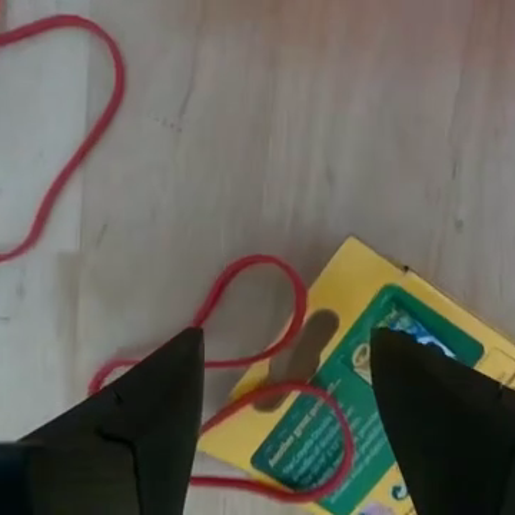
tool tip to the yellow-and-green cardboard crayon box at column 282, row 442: 4 cm
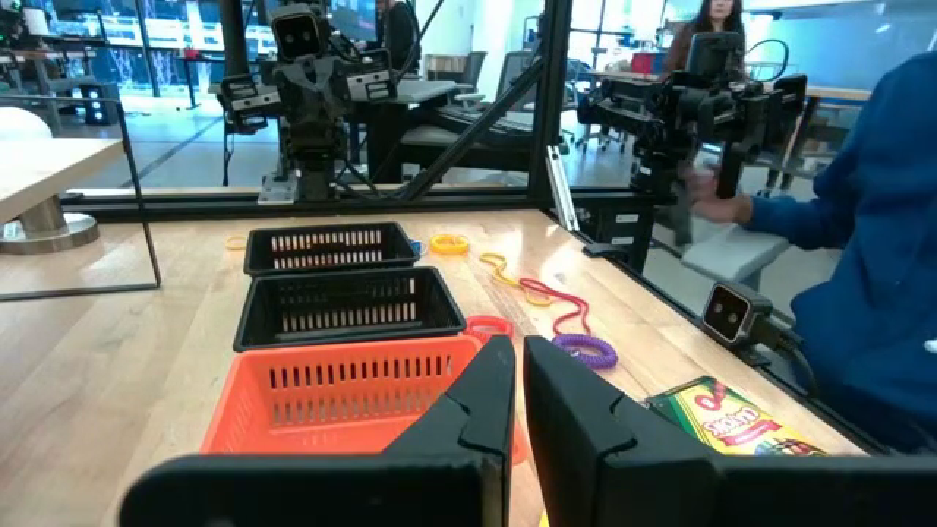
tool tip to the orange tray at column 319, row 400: 23 cm
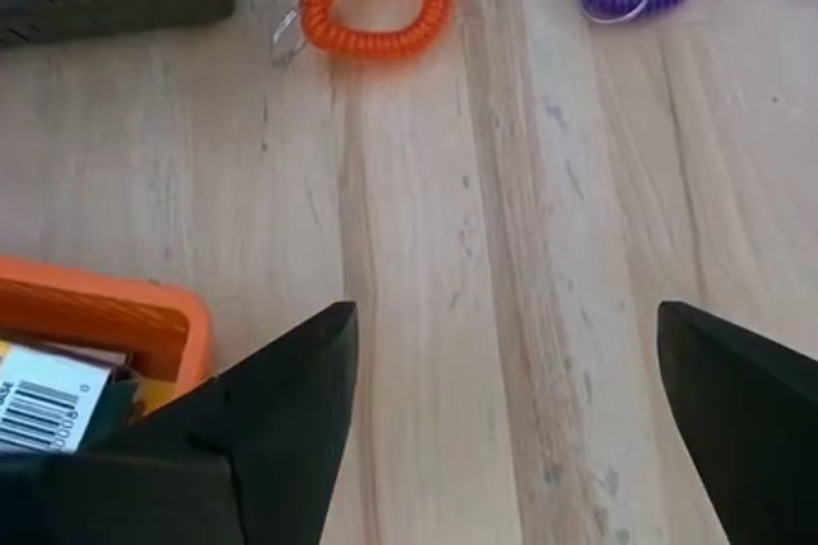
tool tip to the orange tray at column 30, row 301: 11 cm
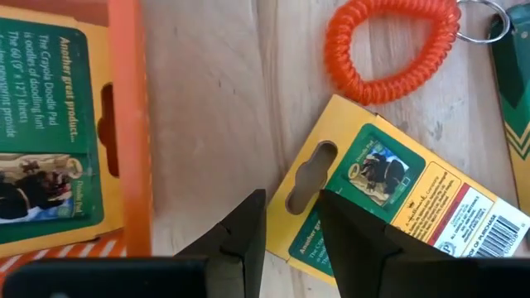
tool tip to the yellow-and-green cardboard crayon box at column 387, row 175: 4 cm
